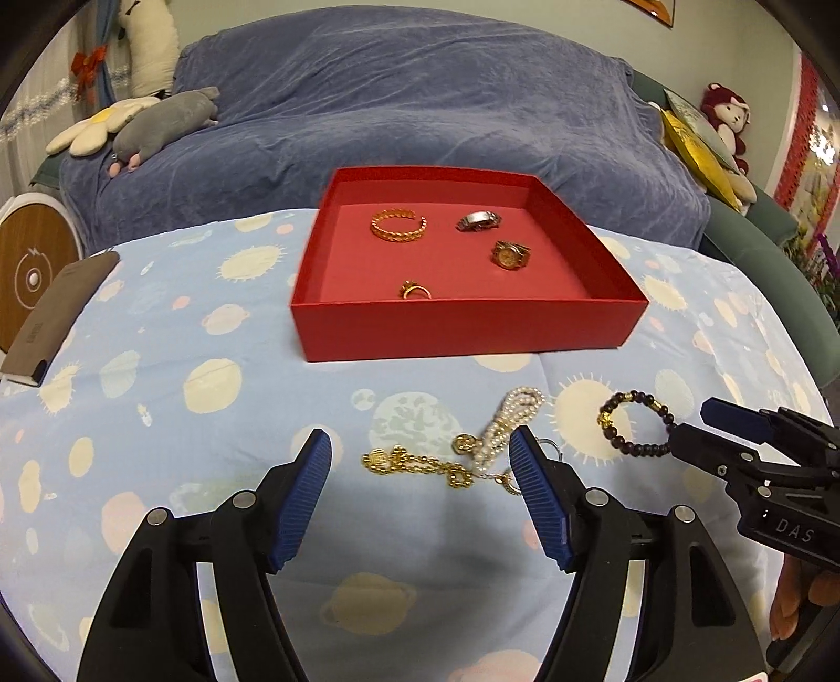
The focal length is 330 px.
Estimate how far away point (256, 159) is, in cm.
60.7
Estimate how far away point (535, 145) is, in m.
0.69
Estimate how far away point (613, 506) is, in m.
0.07
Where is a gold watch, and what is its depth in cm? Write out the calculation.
Position in the image: (512, 256)
Endpoints: (492, 251), (528, 260)
Apparent size = √((528 − 492)² + (260 − 251)²) = 37 px
Real size ≈ 3.3 cm
Depth = focal length × real size / apparent size = 330 × 3.3 / 37 = 29.4 cm
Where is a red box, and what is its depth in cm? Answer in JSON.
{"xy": [348, 280], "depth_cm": 25.6}
